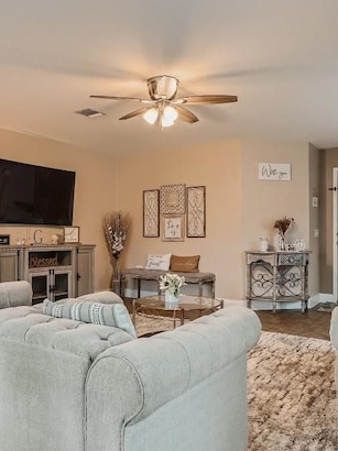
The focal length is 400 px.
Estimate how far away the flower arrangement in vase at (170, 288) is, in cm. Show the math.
Edges: (172, 272), (172, 303)
Real size ≈ 28.9 cm
Apparent size = 303 - 272 = 31 px
Depth = focal length × real size / apparent size = 400 × 28.9 / 31 = 372.9 cm
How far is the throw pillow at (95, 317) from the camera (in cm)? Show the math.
Edges: (42, 304), (134, 327)
Real size ≈ 36.8 cm
Apparent size = √((134 - 42)² + (327 - 304)²) = 95 px
Depth = focal length × real size / apparent size = 400 × 36.8 / 95 = 154.9 cm
